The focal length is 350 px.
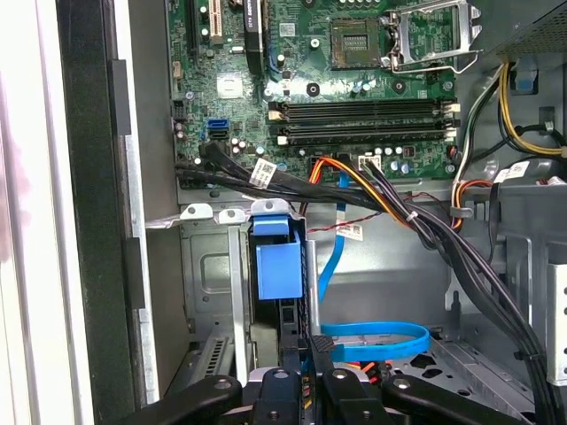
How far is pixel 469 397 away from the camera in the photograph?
0.23 meters

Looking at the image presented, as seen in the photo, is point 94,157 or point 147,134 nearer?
point 94,157

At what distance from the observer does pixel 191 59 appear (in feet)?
0.97

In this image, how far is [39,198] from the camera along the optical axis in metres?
0.32

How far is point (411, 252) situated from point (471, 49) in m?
0.18

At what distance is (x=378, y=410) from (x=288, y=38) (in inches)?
11.46

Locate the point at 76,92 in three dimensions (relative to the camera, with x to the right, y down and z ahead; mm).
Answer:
(-84, -51, 143)

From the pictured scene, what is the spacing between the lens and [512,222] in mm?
243

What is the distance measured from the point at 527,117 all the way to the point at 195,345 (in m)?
0.37

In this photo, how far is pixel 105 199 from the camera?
146 mm

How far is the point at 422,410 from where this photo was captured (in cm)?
9.6

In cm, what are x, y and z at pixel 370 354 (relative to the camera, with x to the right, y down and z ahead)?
(4.1, 6.4, 16.2)

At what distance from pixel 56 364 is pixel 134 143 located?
0.28m

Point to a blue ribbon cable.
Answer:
(377, 351)

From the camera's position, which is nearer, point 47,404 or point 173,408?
point 173,408

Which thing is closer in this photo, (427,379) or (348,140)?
(427,379)

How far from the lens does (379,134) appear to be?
28.0 centimetres

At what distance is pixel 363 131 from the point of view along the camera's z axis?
11.54 inches
